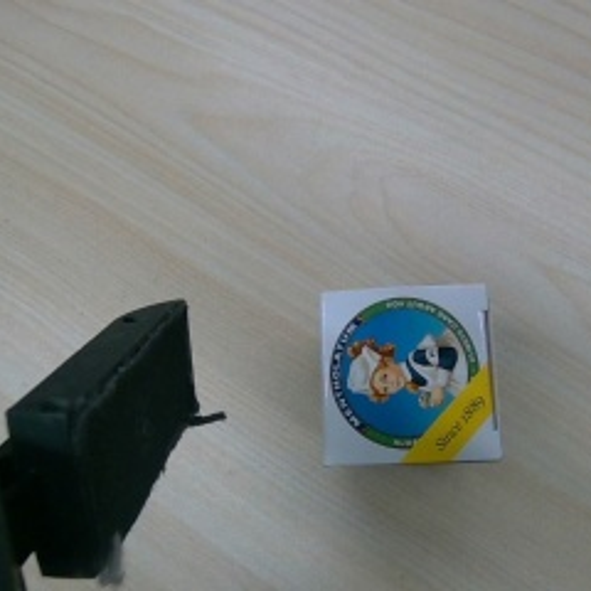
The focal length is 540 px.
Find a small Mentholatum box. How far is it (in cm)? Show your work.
Location: (407, 377)
Edges: (406, 289), (414, 461)
Span in pixels = √((414 − 406)² + (461 − 289)²) = 172 px
Real span ≈ 4.3 cm
Distance = focal length × real span ÷ span in pixels = 540 × 4.3 ÷ 172 = 13.5 cm
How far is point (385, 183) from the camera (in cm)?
21.8
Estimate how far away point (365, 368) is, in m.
0.135
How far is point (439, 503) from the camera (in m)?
0.189
